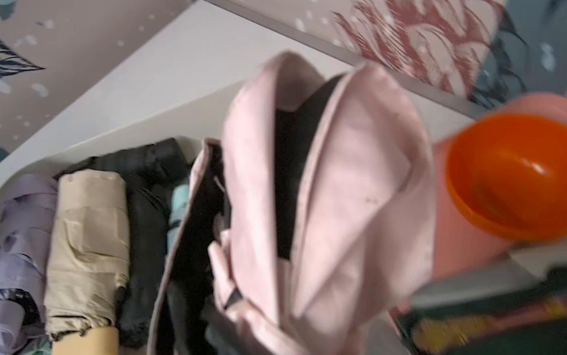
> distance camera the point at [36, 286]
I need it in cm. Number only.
26.6
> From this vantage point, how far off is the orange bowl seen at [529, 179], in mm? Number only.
303
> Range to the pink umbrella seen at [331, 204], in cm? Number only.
6.9
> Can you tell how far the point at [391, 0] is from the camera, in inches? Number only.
17.7
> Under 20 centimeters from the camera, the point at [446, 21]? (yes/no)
No.
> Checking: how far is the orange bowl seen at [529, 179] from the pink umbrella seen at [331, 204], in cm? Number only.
31.0
